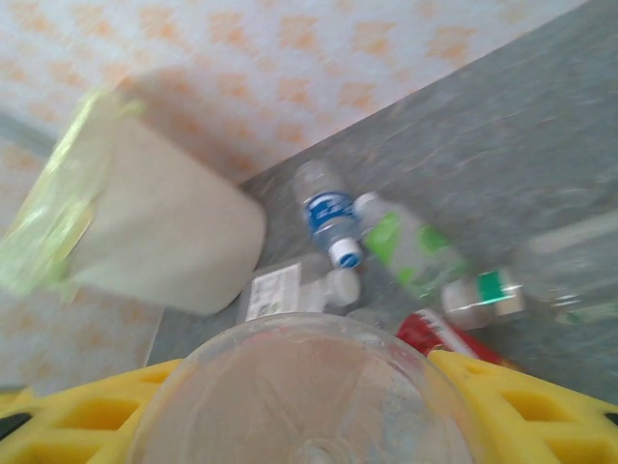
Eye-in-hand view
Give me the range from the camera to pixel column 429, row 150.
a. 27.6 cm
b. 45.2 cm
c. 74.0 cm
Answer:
b
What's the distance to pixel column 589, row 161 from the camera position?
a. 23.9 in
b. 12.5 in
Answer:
b
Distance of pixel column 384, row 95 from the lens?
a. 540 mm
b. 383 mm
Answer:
a
